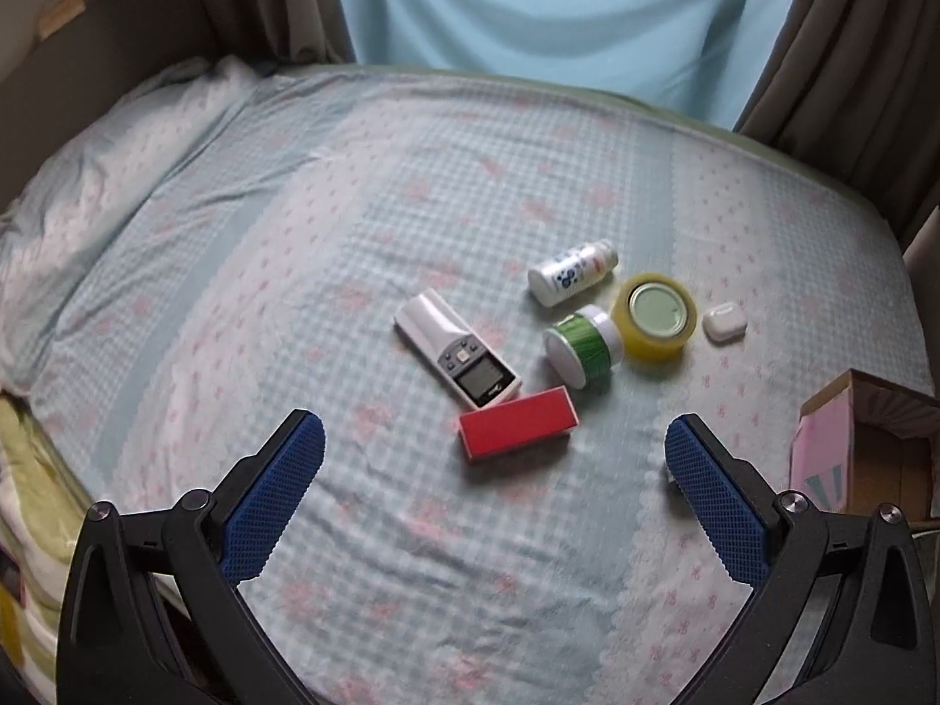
Q1. Should someone behind the camera, looking the same way, grab the tape roll with their right or left hand if they want to reach across their body?
A1. left

Q2. If a vertical crop line were drawn between the tape roll and the remote, which side, left or right, should you keep to retain the tape roll?
A2. right

Q3. Between the earbud case seen at (724, 321) and the image centre, which has the smaller pixel x-coordinate, the object or the centre?
A3. the centre

